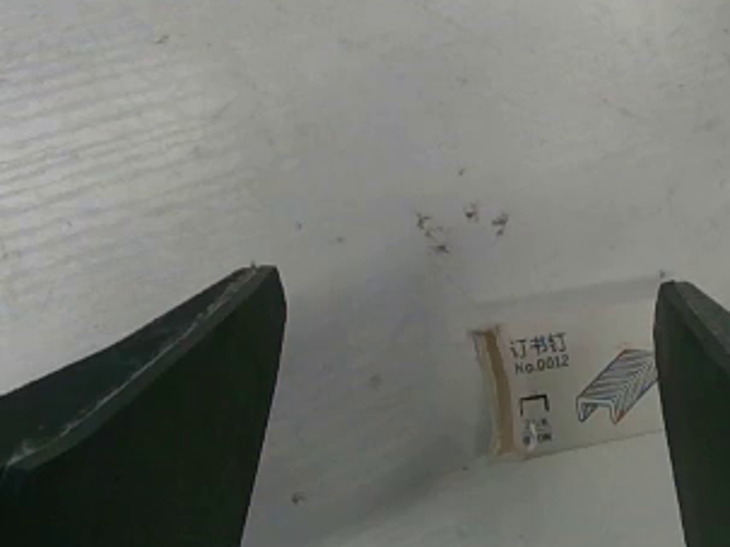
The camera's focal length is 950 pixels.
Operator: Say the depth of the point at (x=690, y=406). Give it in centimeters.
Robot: 11.6
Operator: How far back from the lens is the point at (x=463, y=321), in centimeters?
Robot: 21.8
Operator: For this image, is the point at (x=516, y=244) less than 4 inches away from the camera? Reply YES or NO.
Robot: NO
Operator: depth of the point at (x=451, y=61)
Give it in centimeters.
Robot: 21.9
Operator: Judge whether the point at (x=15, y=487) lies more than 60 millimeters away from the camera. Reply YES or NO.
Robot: YES
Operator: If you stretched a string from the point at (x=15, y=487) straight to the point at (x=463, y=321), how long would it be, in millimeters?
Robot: 150
